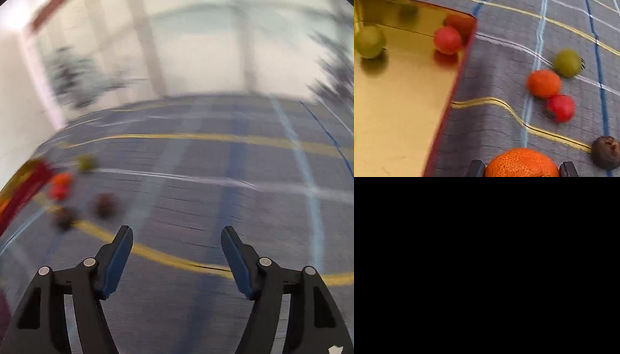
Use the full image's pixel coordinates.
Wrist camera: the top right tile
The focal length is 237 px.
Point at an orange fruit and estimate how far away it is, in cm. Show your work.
Pixel: (544, 84)
Endpoints: (527, 89), (560, 78)
Apparent size = sqrt((560 - 527)^2 + (89 - 78)^2) = 35 px
Actual size ≈ 3.9 cm
Distance = focal length * actual size / apparent size = 237 * 3.9 / 35 = 26.4 cm
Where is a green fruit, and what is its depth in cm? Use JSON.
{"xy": [370, 41], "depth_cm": 20.8}
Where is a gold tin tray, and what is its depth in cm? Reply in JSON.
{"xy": [385, 161], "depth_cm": 17.7}
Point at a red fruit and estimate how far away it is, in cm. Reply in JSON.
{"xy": [448, 40], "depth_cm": 25.0}
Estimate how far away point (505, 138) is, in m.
0.197
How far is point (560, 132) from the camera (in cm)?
25.3
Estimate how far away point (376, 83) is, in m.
0.217
